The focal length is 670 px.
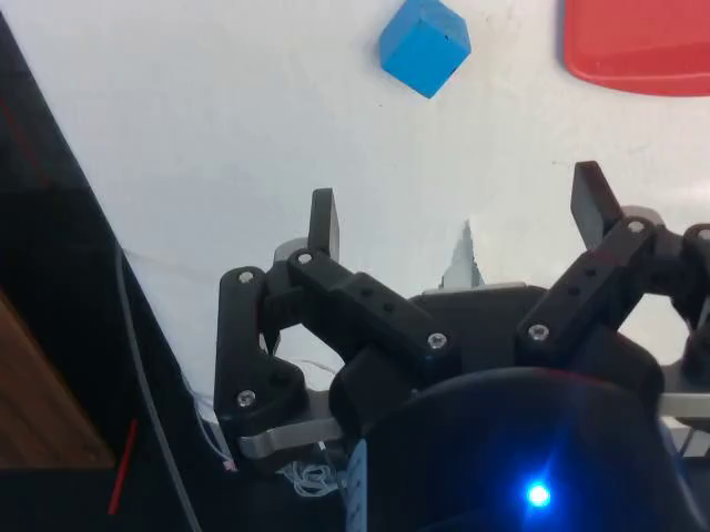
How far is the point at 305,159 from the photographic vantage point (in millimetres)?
648

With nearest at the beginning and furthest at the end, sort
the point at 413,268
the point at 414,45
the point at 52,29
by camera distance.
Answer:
the point at 414,45 < the point at 52,29 < the point at 413,268

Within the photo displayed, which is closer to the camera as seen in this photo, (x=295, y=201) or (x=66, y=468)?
(x=295, y=201)

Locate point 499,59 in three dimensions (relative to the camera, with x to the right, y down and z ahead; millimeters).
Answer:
(119, -183, 566)

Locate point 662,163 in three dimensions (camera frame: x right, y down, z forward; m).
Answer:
(0.284, -0.107, 0.633)

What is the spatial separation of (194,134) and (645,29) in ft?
1.30

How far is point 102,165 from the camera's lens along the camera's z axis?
0.67m

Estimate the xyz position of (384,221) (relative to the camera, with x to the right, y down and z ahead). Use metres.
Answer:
(0.028, -0.059, 0.700)

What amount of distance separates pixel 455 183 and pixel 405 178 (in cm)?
4.9

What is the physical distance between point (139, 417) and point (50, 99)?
5.015ft

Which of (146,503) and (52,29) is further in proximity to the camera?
(146,503)

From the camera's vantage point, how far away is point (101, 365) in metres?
2.18

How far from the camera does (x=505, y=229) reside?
0.70 metres

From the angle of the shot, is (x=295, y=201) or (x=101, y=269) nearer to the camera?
(x=295, y=201)

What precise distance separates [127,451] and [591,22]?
67.17 inches

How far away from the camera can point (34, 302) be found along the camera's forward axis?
2021 mm

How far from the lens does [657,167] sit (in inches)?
25.12

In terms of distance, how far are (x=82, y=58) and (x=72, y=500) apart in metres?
1.53

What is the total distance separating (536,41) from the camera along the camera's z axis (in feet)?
1.82

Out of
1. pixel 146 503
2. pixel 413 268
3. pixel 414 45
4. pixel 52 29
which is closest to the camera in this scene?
pixel 414 45

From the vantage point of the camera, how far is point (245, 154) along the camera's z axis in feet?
2.13

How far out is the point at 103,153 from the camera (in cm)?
65.5

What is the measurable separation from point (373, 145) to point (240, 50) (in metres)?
0.15
